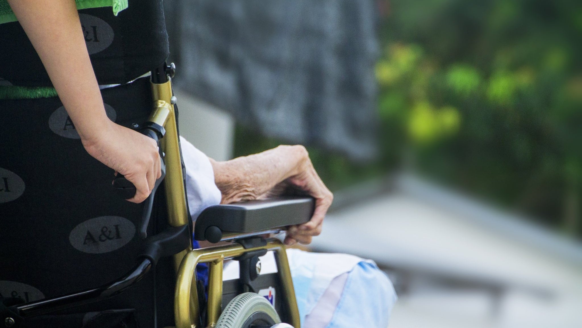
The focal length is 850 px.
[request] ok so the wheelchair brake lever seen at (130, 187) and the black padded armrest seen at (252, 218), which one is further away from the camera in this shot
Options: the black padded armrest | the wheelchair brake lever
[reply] the black padded armrest
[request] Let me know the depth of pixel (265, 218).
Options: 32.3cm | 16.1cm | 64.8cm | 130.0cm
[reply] 130.0cm
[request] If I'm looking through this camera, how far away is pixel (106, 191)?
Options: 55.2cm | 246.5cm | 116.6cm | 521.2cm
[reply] 116.6cm
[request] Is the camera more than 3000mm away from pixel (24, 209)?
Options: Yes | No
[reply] No
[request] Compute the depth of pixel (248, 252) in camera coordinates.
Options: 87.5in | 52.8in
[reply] 52.8in
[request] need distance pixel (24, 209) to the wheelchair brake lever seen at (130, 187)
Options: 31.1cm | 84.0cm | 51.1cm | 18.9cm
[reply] 18.9cm
